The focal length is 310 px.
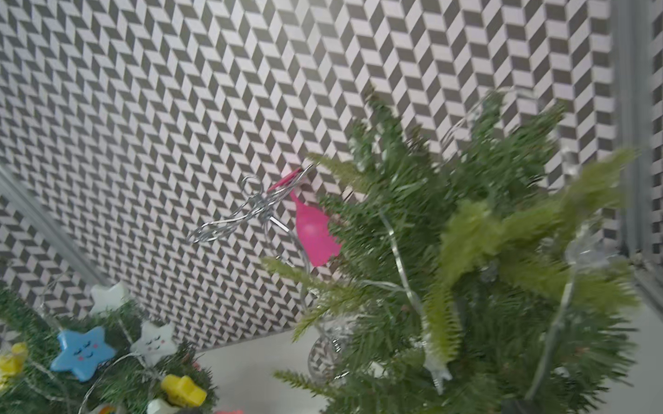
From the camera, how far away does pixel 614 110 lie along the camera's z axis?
0.465m

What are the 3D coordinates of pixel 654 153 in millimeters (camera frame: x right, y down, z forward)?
(457, -68, 473)

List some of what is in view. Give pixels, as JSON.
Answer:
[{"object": "clear wire string light", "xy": [402, 264]}]

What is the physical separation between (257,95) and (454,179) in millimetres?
427

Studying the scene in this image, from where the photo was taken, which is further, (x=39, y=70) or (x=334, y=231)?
(x=39, y=70)

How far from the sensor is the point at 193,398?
15.42 inches

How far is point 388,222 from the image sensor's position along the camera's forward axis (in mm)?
189

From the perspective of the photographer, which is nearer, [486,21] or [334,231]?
[334,231]

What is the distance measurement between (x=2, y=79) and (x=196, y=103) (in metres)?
0.404

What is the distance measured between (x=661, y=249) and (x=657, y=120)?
0.670ft

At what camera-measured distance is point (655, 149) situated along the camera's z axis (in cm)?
47.0

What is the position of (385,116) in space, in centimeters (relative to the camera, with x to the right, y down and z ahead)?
(3.2, -5.0, 19.5)

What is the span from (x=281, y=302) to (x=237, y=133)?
37.1 cm

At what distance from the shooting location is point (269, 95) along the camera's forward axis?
53.3 centimetres

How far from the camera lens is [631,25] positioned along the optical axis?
1.382 ft

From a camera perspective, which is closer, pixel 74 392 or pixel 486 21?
pixel 74 392

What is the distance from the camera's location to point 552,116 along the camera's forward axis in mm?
185

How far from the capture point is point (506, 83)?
0.470 meters
